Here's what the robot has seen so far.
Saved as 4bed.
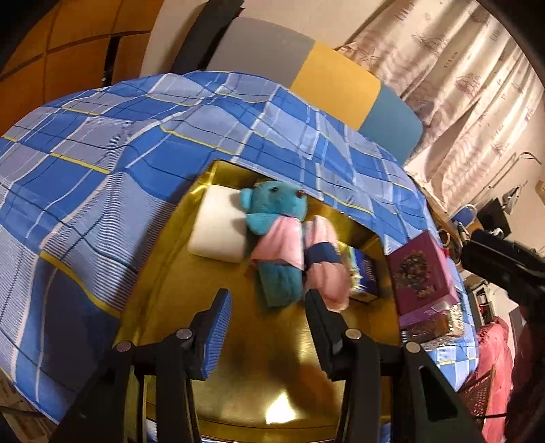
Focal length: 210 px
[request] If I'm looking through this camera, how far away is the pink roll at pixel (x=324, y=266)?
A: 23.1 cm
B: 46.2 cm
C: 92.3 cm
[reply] A
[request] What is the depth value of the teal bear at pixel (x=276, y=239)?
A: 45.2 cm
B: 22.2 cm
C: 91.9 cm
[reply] B
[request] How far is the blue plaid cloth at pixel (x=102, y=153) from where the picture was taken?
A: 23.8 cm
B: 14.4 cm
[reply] A
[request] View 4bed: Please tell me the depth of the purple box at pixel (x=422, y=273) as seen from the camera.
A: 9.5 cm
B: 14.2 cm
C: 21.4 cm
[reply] C
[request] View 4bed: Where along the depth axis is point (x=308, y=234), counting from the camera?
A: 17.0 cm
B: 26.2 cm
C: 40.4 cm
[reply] B
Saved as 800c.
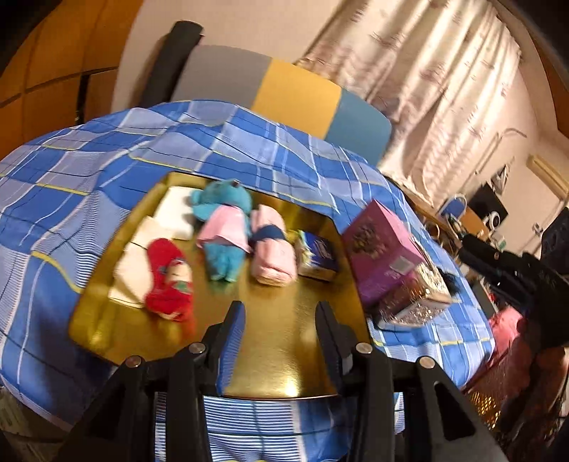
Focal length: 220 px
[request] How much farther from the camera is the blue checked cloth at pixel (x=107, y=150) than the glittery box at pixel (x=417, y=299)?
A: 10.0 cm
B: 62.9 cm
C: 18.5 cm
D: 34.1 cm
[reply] A
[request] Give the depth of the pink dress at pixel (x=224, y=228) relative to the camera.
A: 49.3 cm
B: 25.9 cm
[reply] B
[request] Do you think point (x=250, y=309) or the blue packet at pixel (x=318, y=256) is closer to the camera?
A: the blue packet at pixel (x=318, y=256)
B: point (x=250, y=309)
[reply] B
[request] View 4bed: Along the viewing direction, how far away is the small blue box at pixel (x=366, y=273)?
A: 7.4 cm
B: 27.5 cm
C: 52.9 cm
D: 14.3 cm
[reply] B
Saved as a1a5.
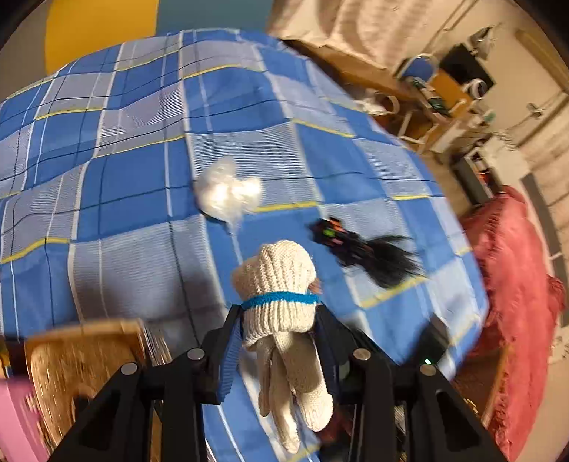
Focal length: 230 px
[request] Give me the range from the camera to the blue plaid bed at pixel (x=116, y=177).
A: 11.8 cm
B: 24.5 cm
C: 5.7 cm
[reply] B
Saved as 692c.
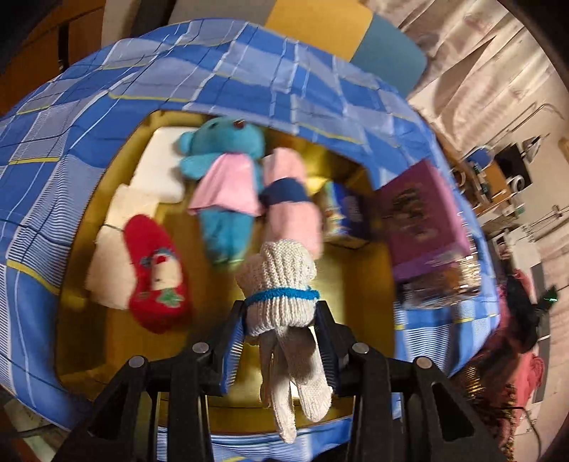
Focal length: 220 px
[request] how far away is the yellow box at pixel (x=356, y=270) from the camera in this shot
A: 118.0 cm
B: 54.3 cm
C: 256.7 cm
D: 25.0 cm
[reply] D
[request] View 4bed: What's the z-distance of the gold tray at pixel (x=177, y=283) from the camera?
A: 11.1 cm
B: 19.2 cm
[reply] B
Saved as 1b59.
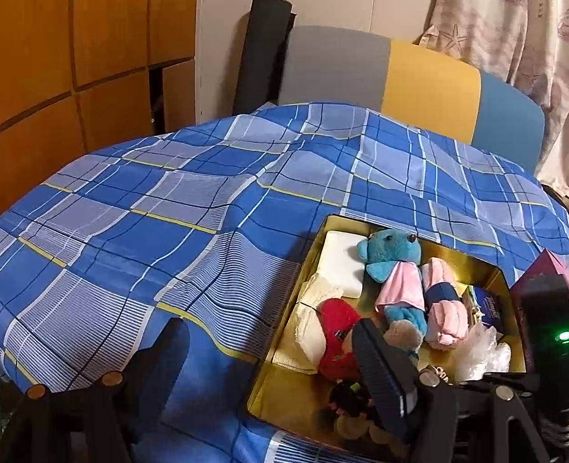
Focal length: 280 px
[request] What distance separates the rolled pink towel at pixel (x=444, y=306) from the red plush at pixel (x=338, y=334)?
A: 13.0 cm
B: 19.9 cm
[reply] A
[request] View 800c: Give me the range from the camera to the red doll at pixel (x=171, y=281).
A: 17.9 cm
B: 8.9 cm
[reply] A
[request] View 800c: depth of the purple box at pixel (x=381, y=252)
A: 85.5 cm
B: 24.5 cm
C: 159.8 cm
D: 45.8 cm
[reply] B
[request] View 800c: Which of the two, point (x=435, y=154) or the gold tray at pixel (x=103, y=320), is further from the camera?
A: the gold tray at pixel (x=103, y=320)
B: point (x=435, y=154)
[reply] B
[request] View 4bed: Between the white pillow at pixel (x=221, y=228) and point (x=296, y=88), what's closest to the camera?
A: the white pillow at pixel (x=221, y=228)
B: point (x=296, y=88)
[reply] A
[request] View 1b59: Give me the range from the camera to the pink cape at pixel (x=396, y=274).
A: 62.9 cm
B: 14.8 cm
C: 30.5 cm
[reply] C
